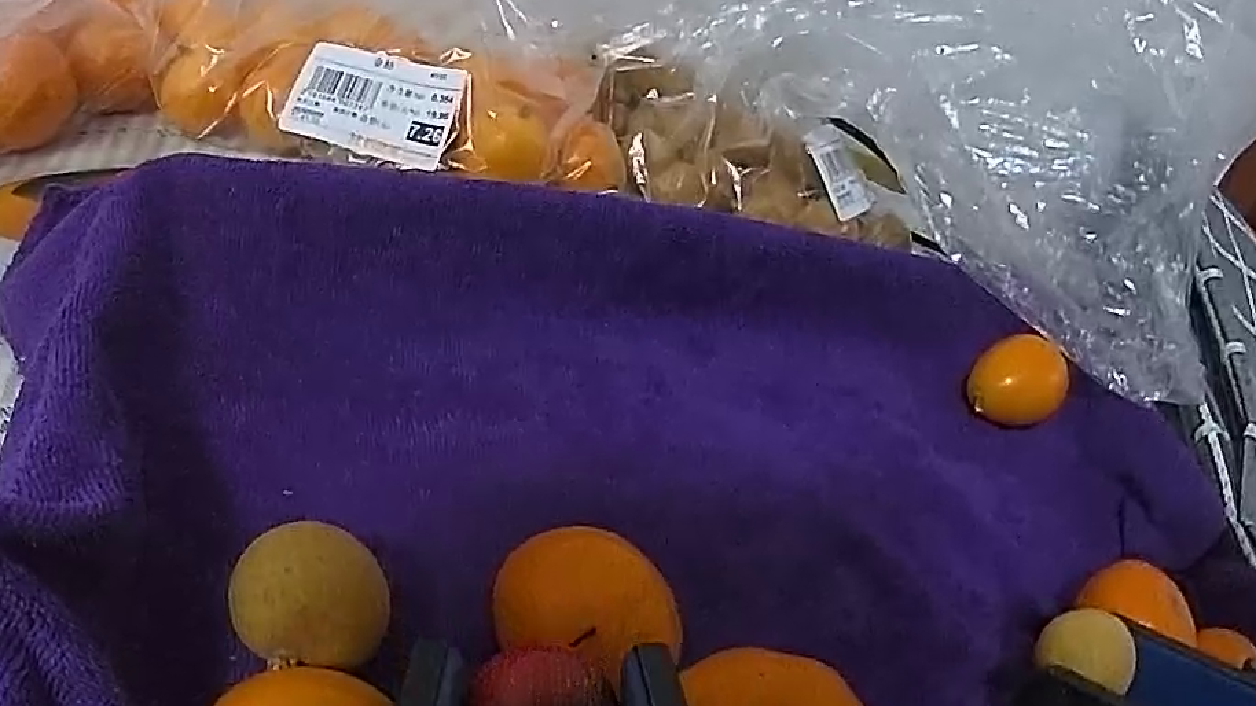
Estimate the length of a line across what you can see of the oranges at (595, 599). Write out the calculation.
True size ≈ 3.3 cm
Edges: (496, 576), (681, 619)
Size in pixels = √((681 - 496)² + (619 - 576)²) = 190 px
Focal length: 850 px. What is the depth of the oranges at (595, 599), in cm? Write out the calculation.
Distance from the camera = focal length × true size / size in pixels = 850 × 3.3 / 190 = 14.8 cm
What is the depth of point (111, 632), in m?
0.114
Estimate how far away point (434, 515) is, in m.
0.178
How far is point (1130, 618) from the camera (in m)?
0.163
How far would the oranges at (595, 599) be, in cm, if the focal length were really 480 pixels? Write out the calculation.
Distance from the camera = focal length × true size / size in pixels = 480 × 3.3 / 190 = 8.3 cm
